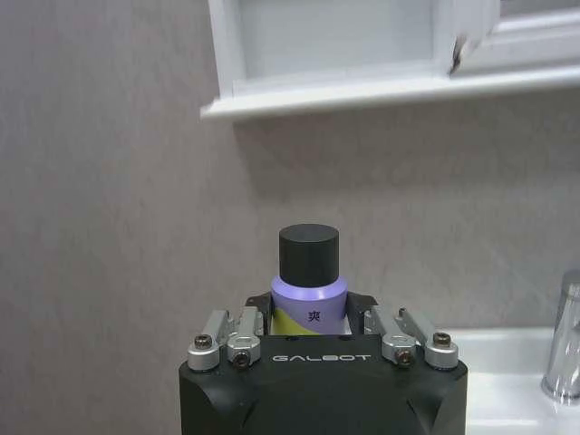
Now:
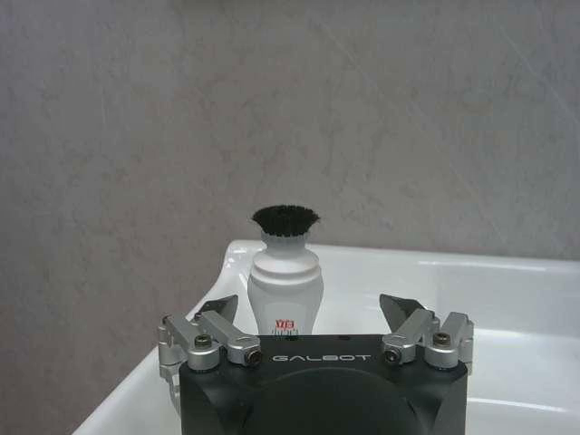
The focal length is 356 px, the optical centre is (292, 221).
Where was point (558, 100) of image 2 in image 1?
[483, 243]
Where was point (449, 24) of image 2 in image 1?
[418, 208]
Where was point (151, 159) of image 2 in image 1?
[242, 289]
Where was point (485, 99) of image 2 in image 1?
[443, 245]
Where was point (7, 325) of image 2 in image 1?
[136, 401]
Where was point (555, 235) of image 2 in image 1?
[493, 314]
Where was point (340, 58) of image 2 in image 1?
[358, 228]
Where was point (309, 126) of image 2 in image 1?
[343, 265]
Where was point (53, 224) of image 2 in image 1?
[172, 332]
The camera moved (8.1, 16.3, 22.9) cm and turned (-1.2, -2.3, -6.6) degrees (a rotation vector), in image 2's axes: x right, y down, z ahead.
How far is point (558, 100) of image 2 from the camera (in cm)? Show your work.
In image 1: (483, 243)
Lens distortion: small
Without the rotation = (483, 243) rotated by (1.2, 2.3, 6.6) degrees = (498, 259)
Disparity in y = 259 - 100 = 159 px
Pixels from centre = 259 - 221 = 38 px
Depth = (focal length * move down - pixels from centre * move ahead) / disparity = (356 * 16.3 - 38 * 22.9) / 159 = (5802.8 - 870.2) / 159 = 4932.6 / 159 = 31.0 cm
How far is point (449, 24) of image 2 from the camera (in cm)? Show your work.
In image 1: (418, 208)
Lens distortion: small
Without the rotation = (418, 208) rotated by (1.2, 2.3, 6.6) degrees = (435, 216)
Disparity in y = 216 - 24 = 192 px
Pixels from centre = 216 - 221 = -5 px
Depth = (focal length * move down - pixels from centre * move ahead) / disparity = (356 * 16.3 - (-5) * 22.9) / 192 = (5802.8 - (-114.5)) / 192 = 5917.3 / 192 = 30.8 cm
